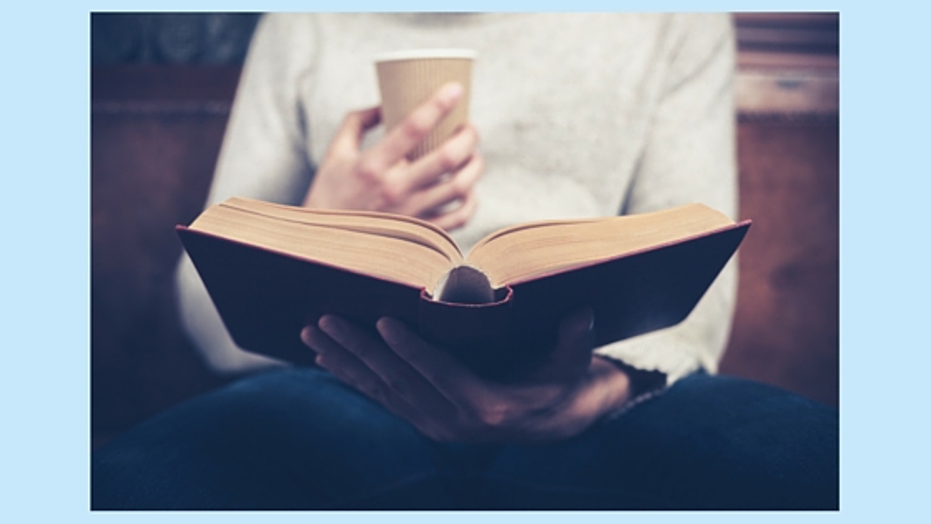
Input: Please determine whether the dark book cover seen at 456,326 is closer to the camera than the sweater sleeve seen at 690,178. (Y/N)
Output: Y
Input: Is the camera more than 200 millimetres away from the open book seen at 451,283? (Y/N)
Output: Y
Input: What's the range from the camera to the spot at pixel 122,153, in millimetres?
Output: 955 millimetres
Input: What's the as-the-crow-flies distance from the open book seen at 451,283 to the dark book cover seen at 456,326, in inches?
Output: 1.1 inches
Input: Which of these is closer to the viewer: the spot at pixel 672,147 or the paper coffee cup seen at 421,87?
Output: the paper coffee cup seen at 421,87
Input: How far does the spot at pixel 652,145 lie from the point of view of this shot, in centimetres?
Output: 75.9 centimetres
